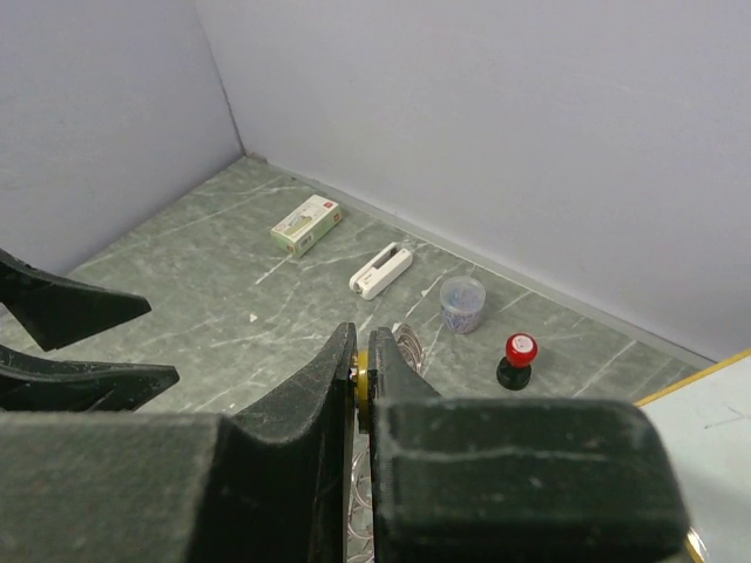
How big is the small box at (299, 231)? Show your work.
Actual span ≈ 11.6 cm
Endpoints: (281, 247), (333, 202)
Apparent span = √((333 − 281)² + (247 − 202)²) = 69 px
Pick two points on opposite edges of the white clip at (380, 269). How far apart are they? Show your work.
Actual span ≈ 4.4 cm
Endpoints: (372, 260), (391, 282)
Apparent span = √((391 − 372)² + (282 − 260)²) = 29 px
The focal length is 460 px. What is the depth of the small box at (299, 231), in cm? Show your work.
Distance = focal length × actual span / apparent span = 460 × 11.6 / 69 = 77.3 cm
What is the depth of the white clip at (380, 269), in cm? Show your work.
Distance = focal length × actual span / apparent span = 460 × 4.4 / 29 = 69.8 cm
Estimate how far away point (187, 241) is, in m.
0.782
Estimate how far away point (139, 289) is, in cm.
71.7
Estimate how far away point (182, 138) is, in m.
0.843
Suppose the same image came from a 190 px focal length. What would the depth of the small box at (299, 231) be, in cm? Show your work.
Distance = focal length × actual span / apparent span = 190 × 11.6 / 69 = 31.9 cm
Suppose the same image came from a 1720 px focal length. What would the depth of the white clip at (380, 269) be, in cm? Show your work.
Distance = focal length × actual span / apparent span = 1720 × 4.4 / 29 = 261.0 cm
